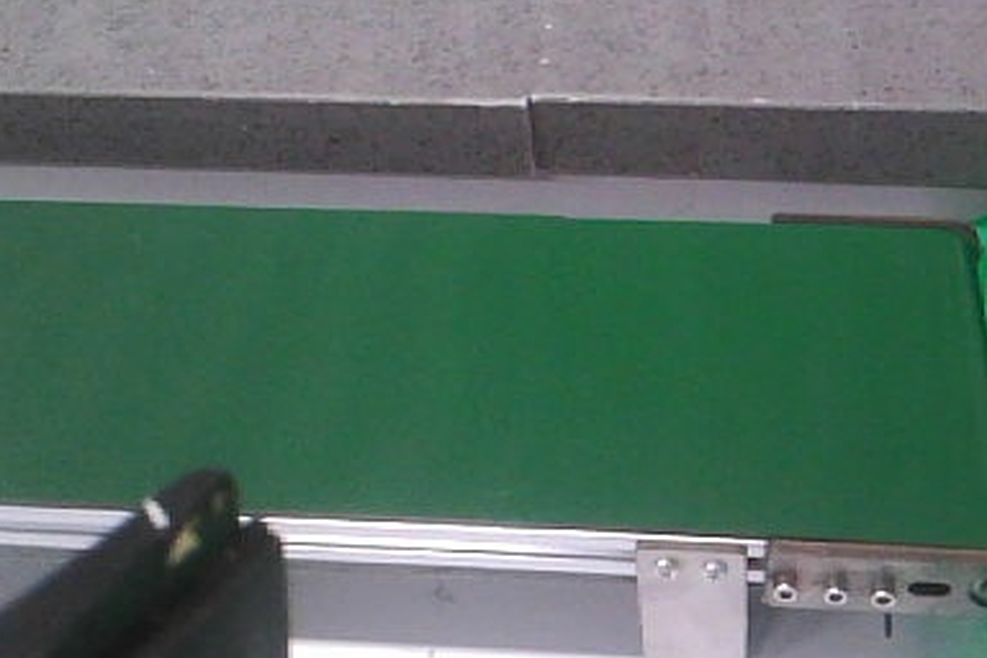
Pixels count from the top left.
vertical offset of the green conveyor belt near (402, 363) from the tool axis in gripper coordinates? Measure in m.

The TCP, moving up or down in the gripper's own frame to center on the green conveyor belt near (402, 363), needs to go 0.136 m down.

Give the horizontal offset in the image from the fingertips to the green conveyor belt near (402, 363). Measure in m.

The side-to-side move that centers the gripper on the green conveyor belt near (402, 363) is 0.092 m left.

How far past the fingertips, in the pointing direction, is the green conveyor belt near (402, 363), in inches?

Along the tool axis, the green conveyor belt near (402, 363) sits beyond the tool tip by 11.6 in.

